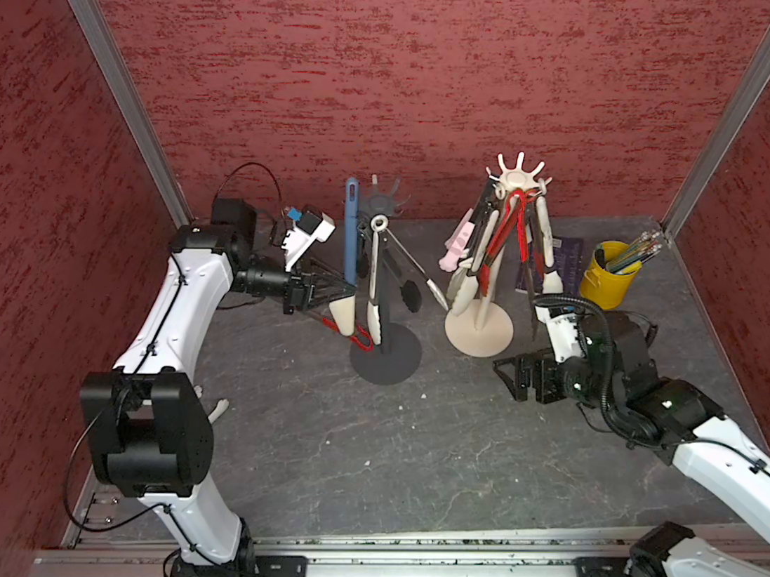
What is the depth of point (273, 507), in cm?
82.8
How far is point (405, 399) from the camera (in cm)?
94.9
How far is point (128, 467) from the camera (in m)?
0.480
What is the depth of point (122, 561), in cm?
78.5
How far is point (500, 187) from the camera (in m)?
0.720
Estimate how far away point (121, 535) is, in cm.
80.0
